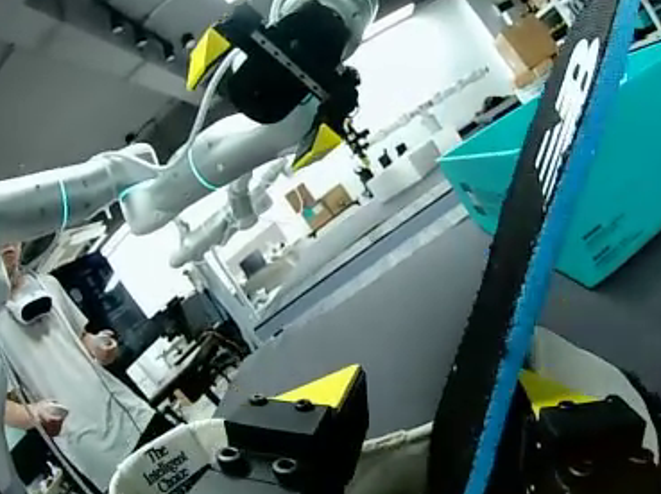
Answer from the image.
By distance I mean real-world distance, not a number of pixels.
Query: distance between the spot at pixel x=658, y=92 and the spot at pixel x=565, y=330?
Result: 23.2cm
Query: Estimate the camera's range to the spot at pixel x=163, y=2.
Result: 271.9cm
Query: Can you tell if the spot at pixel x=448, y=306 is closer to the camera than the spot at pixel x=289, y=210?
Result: Yes
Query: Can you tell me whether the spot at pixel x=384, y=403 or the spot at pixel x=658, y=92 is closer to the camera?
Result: The spot at pixel x=658, y=92
